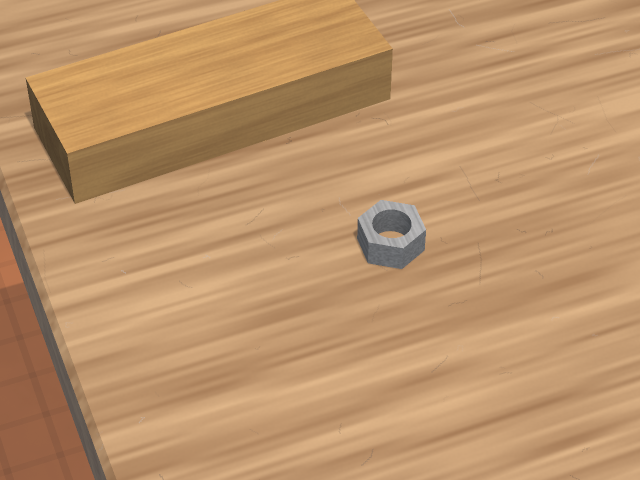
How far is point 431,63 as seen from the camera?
487 millimetres

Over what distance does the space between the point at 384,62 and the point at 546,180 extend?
0.057m

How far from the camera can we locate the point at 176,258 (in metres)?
0.433

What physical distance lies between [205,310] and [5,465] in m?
1.159

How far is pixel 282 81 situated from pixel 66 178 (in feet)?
0.215

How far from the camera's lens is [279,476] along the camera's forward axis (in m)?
0.386

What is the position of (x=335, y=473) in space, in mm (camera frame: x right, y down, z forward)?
(4, 56, 386)

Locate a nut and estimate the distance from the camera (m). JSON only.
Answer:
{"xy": [395, 222], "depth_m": 0.437}

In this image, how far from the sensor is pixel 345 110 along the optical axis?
1.543 ft

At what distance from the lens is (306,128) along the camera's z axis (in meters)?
0.467

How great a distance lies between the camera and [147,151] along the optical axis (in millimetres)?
445

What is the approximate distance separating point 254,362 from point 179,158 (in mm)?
73

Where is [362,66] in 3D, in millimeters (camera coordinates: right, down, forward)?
(12, -49, 461)

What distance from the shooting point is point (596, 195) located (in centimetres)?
44.9

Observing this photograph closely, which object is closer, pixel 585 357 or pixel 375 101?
pixel 585 357

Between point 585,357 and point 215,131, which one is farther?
point 215,131

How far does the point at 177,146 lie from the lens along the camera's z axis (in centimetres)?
44.9
